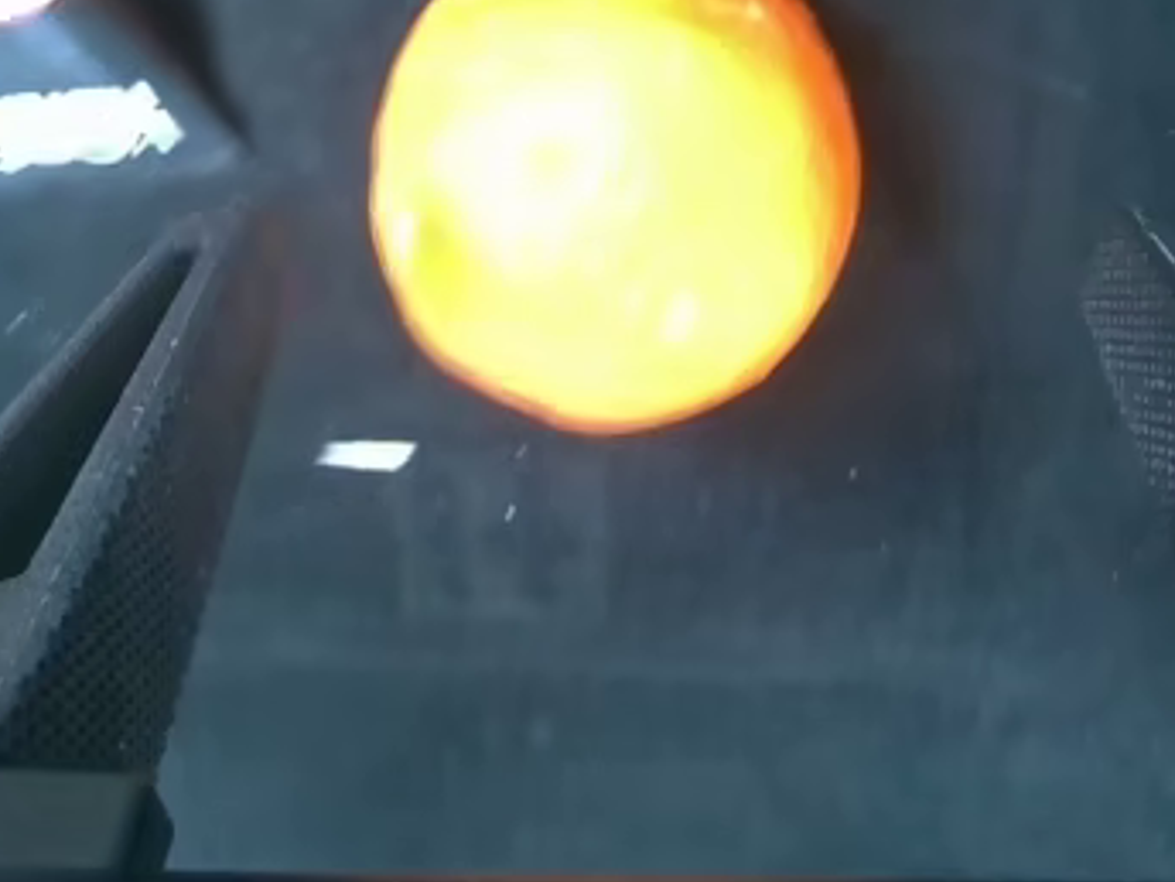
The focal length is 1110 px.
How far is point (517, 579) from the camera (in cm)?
26.6
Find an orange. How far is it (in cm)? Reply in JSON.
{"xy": [616, 182], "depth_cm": 13.7}
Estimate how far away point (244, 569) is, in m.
0.272
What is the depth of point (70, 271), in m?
0.233
